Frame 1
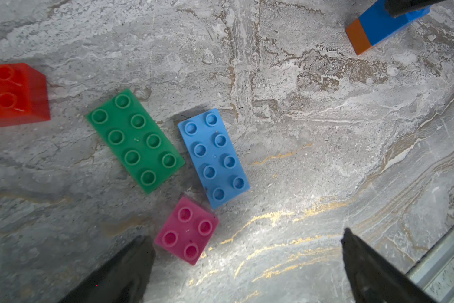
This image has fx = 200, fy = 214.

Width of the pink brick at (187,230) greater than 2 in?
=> no
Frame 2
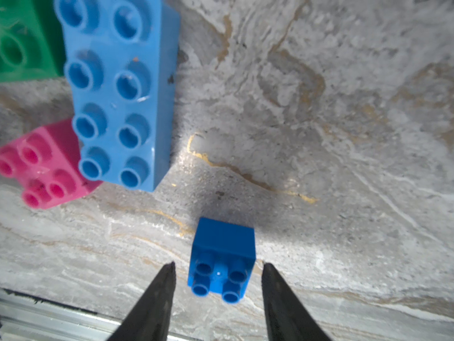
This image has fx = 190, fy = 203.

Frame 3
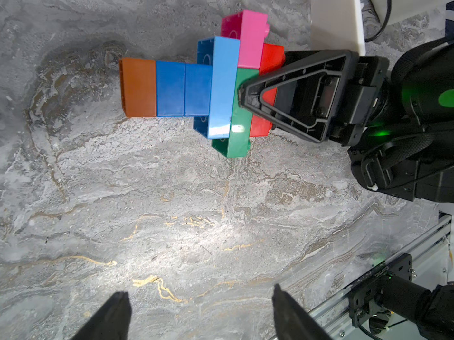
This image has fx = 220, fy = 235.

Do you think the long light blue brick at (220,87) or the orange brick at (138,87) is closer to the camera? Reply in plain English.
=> Looks like the orange brick.
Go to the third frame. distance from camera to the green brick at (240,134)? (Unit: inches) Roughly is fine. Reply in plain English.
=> 7 in, roughly.
